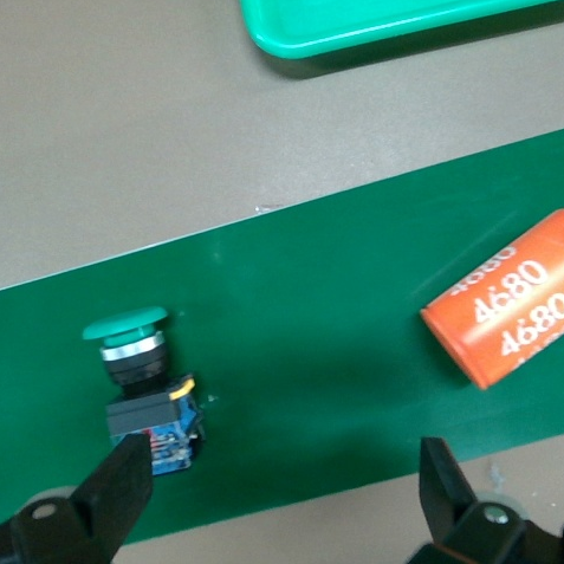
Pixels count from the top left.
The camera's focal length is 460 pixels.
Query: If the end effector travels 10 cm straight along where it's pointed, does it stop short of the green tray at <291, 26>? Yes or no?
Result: yes
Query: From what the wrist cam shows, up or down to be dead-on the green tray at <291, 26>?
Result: up
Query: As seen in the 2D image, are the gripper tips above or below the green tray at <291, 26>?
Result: below
